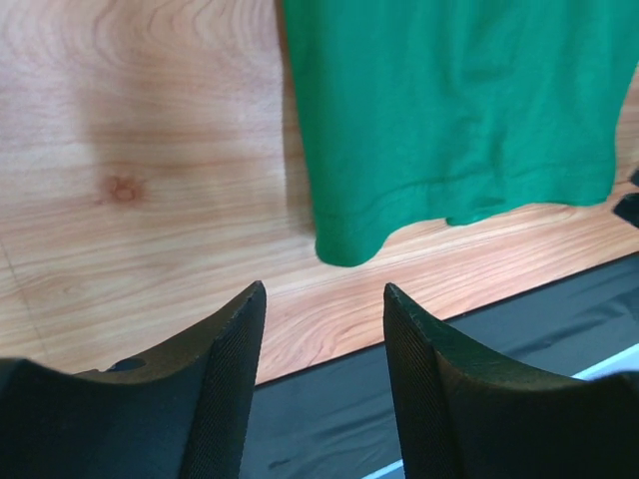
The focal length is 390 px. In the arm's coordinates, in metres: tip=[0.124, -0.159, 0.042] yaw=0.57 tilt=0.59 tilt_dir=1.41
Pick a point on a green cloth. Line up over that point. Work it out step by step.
Green cloth: pixel (462, 112)
Going straight down, the gripper lands at: (291, 256)
Offset right in the picture ≈ 0.082 m
Offset up in the picture ≈ 0.060 m
Picture right, in the arm's axes = (cos(yaw), sin(yaw)) = (cos(0.57), sin(0.57)) = (0.842, 0.540)
Picture up, in the arm's axes = (-sin(yaw), cos(yaw)) = (-0.540, 0.842)
Move = offset right · picture right + offset up · picture up = 0.082 · (0.842, 0.540) + 0.060 · (-0.540, 0.842) = (0.037, 0.095) m
Goal = tip + move = (0.124, -0.159) + (0.037, 0.095) = (0.161, -0.064) m
Distance to move = √(0.037² + 0.095²) = 0.102 m
Lined up before moving (within 0.02 m)? 0.102 ≥ 0.02, so no
